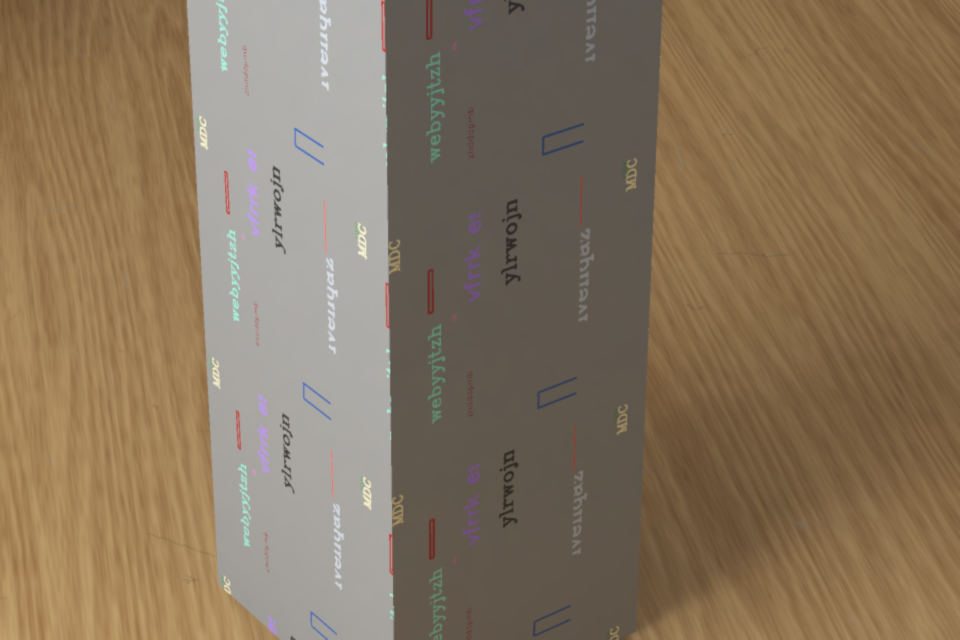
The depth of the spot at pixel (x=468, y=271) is 54.9 cm.
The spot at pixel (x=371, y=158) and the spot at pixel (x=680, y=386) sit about 22.1 cm from each other.
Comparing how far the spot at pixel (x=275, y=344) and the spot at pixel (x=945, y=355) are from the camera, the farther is the spot at pixel (x=945, y=355).
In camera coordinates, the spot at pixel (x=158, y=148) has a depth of 85.3 cm.
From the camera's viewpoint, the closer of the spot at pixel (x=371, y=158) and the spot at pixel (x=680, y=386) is the spot at pixel (x=371, y=158).
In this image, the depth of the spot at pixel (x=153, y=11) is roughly 94.6 cm.
